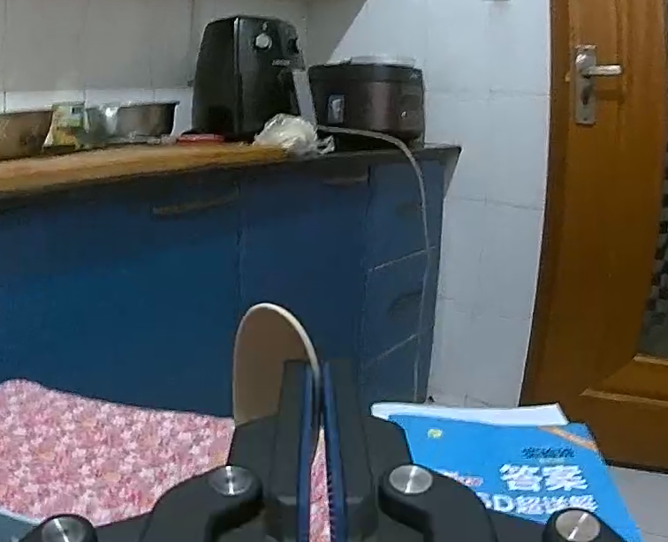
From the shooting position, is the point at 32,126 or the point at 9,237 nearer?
the point at 9,237

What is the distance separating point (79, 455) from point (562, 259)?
1.122 m

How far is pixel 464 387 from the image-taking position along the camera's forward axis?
62.62 inches

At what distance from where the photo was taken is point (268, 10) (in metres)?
1.475

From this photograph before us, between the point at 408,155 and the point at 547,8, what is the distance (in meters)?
0.557

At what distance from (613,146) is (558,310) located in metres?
0.416

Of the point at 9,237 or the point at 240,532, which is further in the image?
the point at 9,237

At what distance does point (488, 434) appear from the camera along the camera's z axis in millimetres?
466

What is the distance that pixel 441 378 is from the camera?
5.340 feet

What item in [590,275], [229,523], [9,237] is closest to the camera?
[229,523]

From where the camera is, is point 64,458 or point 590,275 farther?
point 590,275

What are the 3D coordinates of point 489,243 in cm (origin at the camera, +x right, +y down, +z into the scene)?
(42.7, -7.3, 145.3)

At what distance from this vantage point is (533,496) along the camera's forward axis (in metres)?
0.378

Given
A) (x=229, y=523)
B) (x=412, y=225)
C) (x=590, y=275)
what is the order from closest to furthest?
(x=229, y=523), (x=590, y=275), (x=412, y=225)

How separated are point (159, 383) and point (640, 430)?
1155 mm

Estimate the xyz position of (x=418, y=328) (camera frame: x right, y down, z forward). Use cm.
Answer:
(23.6, 16.3, 150.4)

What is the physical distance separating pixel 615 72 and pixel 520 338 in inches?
30.00

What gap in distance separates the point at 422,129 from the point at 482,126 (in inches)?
6.50

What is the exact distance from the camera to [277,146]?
0.897 meters

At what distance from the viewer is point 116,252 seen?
0.701 meters

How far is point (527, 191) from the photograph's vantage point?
1.359 m

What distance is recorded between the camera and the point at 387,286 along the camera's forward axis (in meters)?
1.307

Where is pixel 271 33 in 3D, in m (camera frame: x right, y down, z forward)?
(-0.132, -0.512, 1.087)
